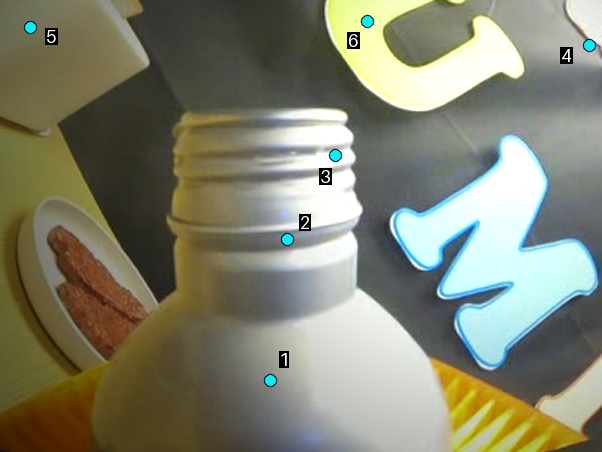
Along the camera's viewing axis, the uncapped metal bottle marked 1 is 72mm out.
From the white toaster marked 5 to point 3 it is 335mm.
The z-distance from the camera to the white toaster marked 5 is 297mm.
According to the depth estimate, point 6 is 701mm from the camera.
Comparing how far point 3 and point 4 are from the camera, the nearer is point 3.
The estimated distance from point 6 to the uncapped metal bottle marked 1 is 747mm.
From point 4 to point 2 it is 999mm.
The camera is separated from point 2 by 76mm.
